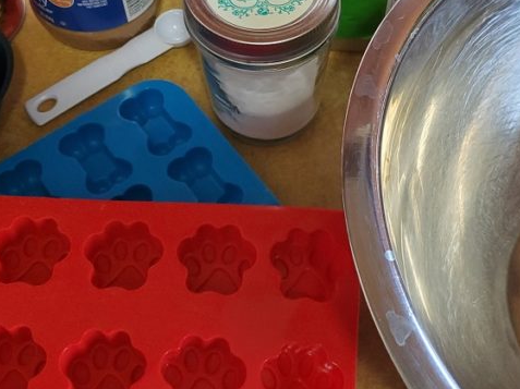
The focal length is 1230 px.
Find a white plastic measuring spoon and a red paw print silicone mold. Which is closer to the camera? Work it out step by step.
White plastic measuring spoon: pixel (109, 67), depth ≈ 62.5 cm
Red paw print silicone mold: pixel (120, 329), depth ≈ 52.7 cm
Compare the depths: 52.7 < 62.5
Closer to the camera: red paw print silicone mold
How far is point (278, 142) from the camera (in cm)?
61.5
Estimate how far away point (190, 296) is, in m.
0.534
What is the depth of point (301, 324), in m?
0.526
